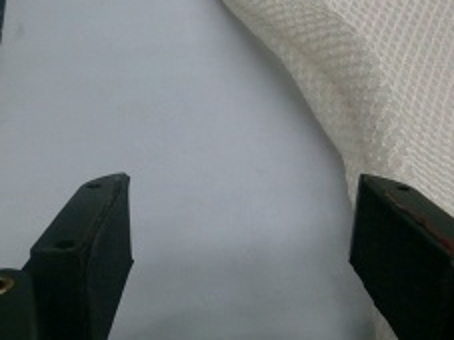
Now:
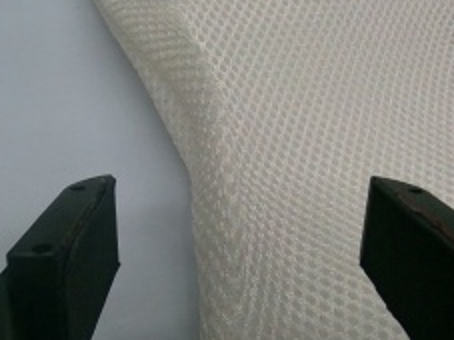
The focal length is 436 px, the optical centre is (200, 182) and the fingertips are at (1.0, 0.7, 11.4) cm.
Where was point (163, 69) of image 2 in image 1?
[313, 52]
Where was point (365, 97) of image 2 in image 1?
out of view
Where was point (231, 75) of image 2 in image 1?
[387, 58]
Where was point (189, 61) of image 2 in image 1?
[342, 42]
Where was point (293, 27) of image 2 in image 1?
[439, 17]
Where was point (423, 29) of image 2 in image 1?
out of view
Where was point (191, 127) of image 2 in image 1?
[348, 113]
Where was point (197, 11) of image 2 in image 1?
out of view
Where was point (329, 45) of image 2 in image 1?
out of view
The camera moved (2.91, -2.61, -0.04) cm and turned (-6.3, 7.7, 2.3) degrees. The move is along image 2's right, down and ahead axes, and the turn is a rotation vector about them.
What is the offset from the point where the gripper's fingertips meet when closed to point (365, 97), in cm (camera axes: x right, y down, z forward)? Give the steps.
In image 1: out of view, so can't triangulate
Depth by eye ≈ 19.3 cm
Right of the camera = (x − centre x) × depth / focal length = (365 − 200) × 19.3 / 436 = 7.3 cm
Down from the camera = (y − centre y) × depth / focal length = (97 − 182) × 19.3 / 436 = -3.8 cm
Offset = (right, down, depth) − fingertips = (7.3, -3.8, 19.3) − (1.0, 0.7, 11.4) = (6.3, -4.5, 7.9) cm
Would the fingertips close on that exact spot? no
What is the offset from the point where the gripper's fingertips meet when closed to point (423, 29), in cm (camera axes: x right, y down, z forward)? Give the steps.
In image 1: out of view, so can't triangulate
Depth by eye ≈ 20.3 cm
Right of the camera = (x − centre x) × depth / focal length = (423 − 200) × 20.3 / 436 = 10.4 cm
Down from the camera = (y − centre y) × depth / focal length = (29 − 182) × 20.3 / 436 = -7.1 cm
Offset = (right, down, depth) − fingertips = (10.4, -7.1, 20.3) − (1.0, 0.7, 11.4) = (9.4, -7.8, 8.9) cm
Would the fingertips close on that exact spot? no
